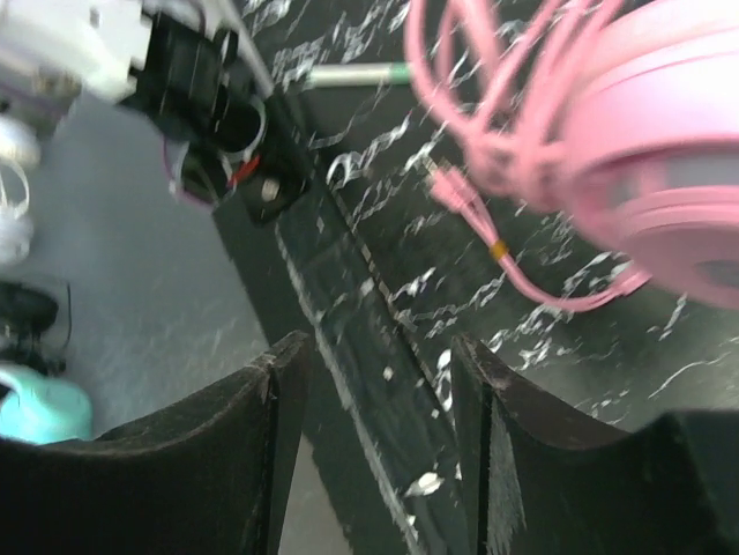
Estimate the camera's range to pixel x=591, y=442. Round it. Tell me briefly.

In this image, the depth of pixel x=591, y=442 is roughly 7 cm.

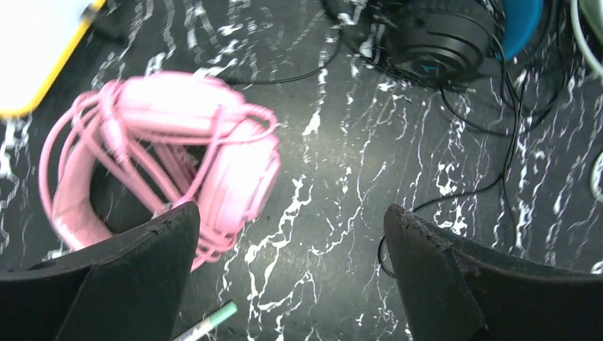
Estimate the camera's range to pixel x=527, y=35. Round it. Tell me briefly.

In this image, the depth of pixel x=527, y=35 is roughly 35 cm.

